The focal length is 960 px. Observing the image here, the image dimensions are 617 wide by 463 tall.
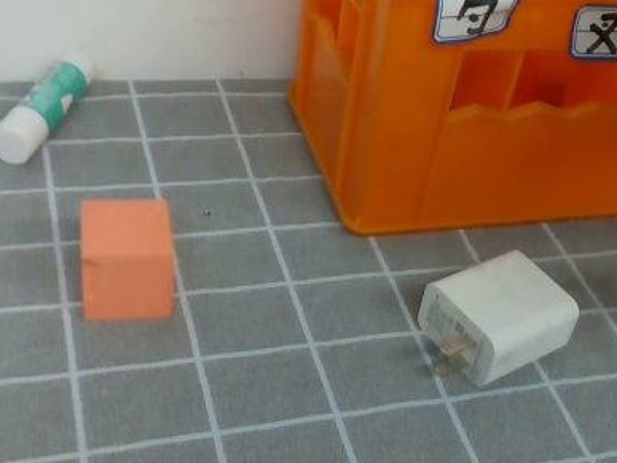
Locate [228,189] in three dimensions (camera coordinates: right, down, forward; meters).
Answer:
(-0.041, -0.022, 0.511)

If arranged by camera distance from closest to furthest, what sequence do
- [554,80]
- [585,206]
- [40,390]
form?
1. [40,390]
2. [554,80]
3. [585,206]

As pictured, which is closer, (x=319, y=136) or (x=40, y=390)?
(x=40, y=390)

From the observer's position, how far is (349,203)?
1.605 ft

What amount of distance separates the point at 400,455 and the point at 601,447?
0.090 metres

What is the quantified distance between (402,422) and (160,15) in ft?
0.938

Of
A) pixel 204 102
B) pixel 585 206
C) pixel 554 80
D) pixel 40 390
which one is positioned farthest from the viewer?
pixel 204 102

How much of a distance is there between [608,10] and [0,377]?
301 millimetres

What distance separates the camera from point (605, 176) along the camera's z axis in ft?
1.681

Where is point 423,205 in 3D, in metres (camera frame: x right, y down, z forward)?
(0.058, -0.013, 0.486)

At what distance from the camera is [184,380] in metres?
0.402

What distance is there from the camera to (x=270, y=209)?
500 millimetres

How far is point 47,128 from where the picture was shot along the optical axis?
1.677 feet

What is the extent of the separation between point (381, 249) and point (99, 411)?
0.550ft

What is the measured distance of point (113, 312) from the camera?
423 mm

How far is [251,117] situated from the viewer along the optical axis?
56.8 centimetres

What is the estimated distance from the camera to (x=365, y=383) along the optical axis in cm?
41.2

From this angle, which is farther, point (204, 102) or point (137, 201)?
point (204, 102)

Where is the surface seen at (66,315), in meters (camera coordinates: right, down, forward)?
(-0.104, 0.036, 0.424)

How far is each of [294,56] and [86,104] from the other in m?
0.127

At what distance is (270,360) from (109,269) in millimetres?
77

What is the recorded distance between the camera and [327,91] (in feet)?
1.678

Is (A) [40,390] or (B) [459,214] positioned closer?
(A) [40,390]
